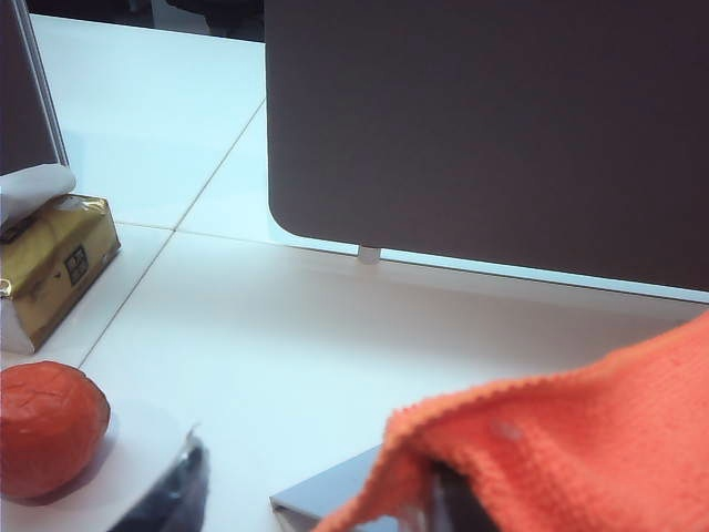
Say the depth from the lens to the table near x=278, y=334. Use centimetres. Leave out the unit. 41.9
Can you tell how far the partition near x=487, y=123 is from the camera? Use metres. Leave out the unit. 0.408
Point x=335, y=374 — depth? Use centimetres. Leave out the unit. 39.1
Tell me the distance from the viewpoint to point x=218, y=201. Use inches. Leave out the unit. 22.6
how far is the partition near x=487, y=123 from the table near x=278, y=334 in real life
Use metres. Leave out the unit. 0.243
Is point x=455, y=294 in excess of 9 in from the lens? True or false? true
